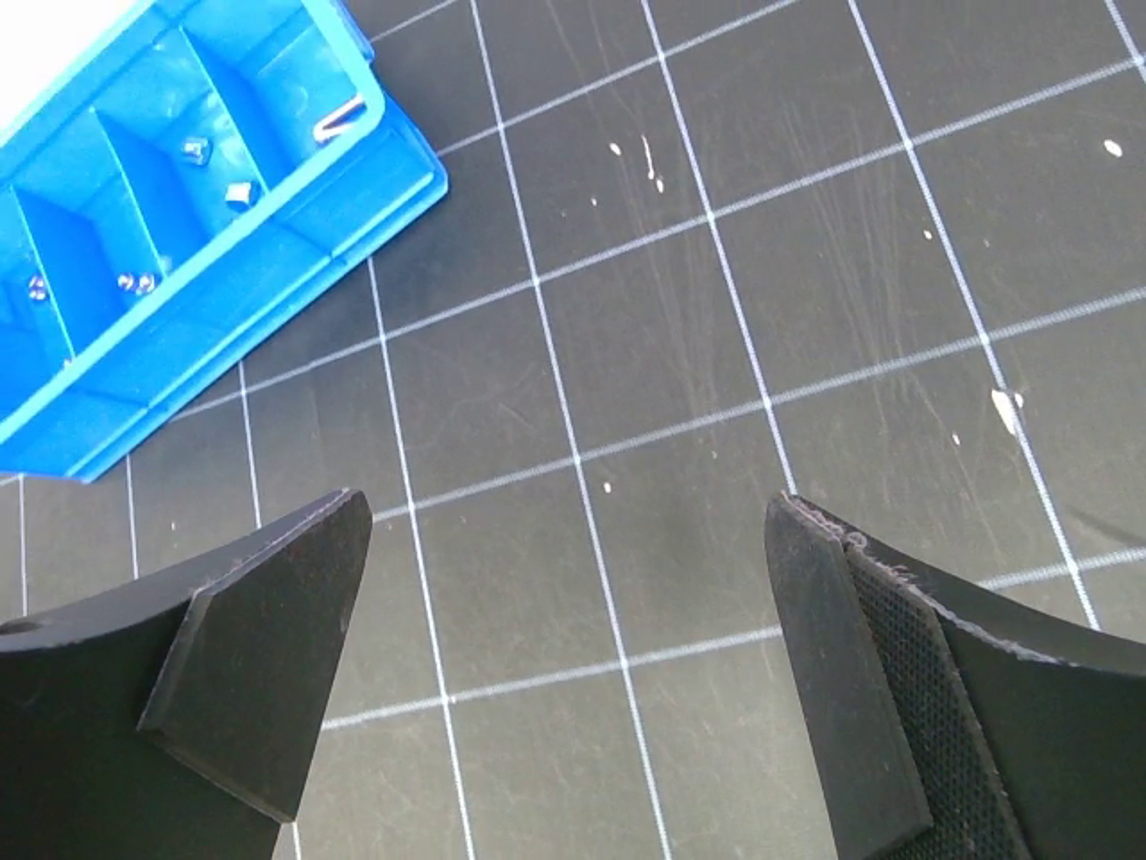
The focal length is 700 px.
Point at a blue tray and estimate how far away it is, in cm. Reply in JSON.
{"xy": [113, 214], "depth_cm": 52.1}
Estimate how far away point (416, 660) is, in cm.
39.3
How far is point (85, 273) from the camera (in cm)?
48.3
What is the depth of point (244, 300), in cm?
42.3
